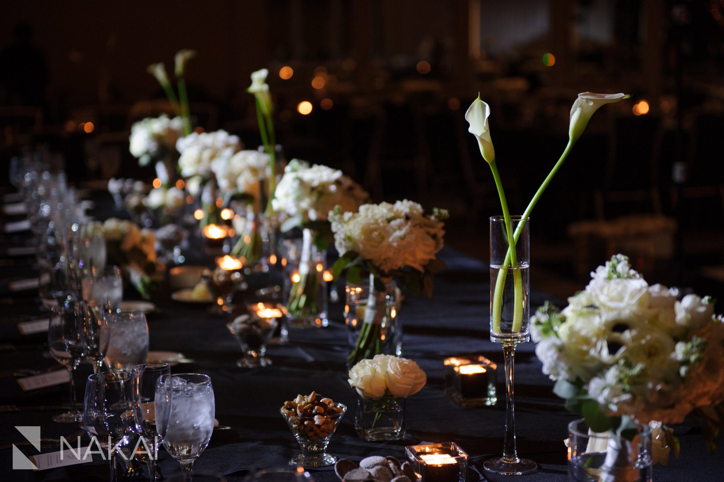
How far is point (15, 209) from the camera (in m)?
4.137
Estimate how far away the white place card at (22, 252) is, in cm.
310.9
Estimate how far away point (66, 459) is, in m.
1.314
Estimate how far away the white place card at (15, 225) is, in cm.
364.3
